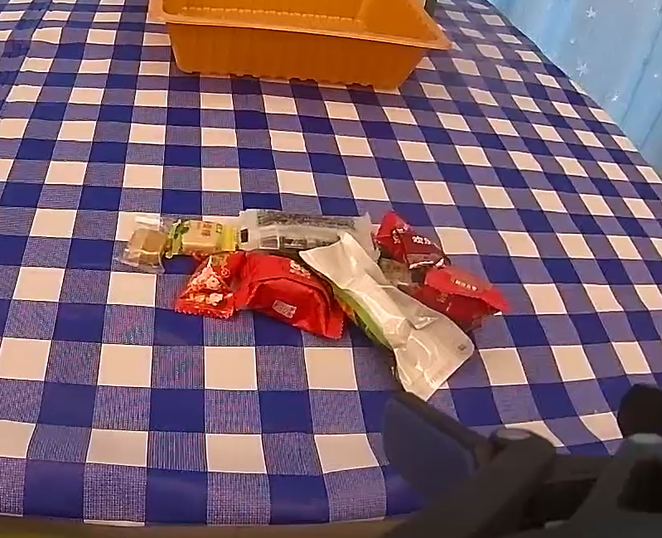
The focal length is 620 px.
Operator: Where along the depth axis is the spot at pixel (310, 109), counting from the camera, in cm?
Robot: 53.5 cm
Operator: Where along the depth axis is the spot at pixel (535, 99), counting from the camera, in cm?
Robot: 65.1 cm
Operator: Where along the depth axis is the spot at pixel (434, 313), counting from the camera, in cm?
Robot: 35.4 cm
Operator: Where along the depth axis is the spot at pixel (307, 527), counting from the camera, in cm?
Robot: 27.3 cm
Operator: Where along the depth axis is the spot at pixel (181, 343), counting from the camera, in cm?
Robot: 33.5 cm
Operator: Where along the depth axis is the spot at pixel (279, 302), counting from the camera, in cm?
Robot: 35.3 cm
